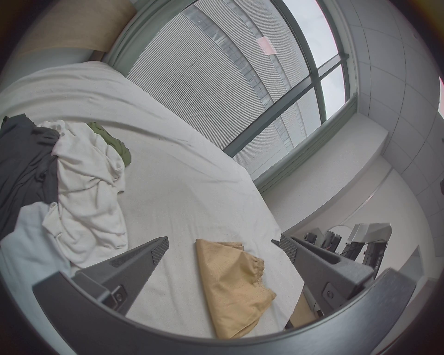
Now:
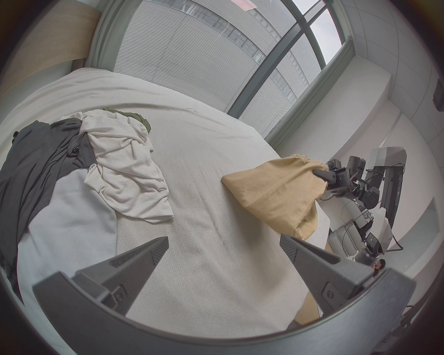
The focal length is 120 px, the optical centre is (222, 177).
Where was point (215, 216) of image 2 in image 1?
[173, 282]
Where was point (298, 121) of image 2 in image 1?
[290, 170]
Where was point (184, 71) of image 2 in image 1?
[193, 100]
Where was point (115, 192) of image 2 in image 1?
[70, 242]
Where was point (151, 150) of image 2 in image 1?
[121, 192]
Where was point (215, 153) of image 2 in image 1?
[194, 201]
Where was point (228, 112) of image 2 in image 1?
[224, 149]
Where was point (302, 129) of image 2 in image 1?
[292, 177]
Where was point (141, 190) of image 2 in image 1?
[98, 243]
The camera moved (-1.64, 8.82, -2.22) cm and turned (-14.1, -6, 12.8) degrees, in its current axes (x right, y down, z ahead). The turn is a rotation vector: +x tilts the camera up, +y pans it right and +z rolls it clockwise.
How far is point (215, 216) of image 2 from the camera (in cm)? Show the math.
Match in image 1: (173, 282)
Lens distortion: too large to triangulate
Estimated depth: about 25.8 cm
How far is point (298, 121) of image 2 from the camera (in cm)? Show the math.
Match in image 1: (290, 170)
Lens distortion: too large to triangulate
Estimated depth: about 159.6 cm
